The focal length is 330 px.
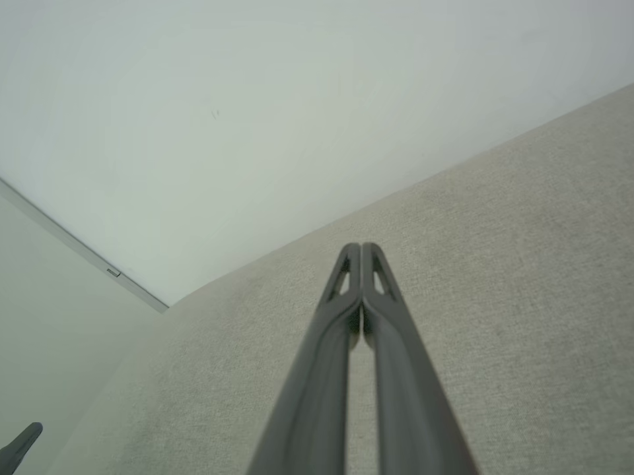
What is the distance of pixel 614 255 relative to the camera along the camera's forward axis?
0.633ft

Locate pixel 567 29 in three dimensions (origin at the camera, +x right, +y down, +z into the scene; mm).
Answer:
(391, -329, 442)

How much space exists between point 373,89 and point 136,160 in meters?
0.580

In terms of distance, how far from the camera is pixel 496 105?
53.3 cm

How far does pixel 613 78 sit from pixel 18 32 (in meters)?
1.134

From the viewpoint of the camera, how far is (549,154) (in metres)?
0.317

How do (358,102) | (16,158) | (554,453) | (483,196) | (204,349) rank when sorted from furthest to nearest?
(16,158) → (358,102) → (204,349) → (483,196) → (554,453)

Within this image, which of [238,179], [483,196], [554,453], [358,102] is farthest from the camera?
[238,179]

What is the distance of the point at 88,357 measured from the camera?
3.287 feet

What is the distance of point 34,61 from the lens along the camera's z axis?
71.2cm

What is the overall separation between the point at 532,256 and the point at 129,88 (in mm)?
788

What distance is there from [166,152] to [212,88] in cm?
20.5

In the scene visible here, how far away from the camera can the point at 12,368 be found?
0.876 meters

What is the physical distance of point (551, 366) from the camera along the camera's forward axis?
0.176m

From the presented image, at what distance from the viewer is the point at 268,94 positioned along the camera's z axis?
62.8cm

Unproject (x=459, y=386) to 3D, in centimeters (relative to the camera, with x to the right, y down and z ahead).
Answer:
(9.4, 9.9, 20.3)

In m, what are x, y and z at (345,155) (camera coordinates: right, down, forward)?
(0.058, -0.171, 0.662)

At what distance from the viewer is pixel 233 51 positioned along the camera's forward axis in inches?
23.54

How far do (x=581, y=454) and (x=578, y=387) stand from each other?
0.112ft

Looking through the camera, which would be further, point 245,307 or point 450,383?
point 245,307

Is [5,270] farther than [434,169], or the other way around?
[5,270]

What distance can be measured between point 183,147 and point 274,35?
32.4 centimetres

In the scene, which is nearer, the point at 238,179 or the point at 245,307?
the point at 245,307
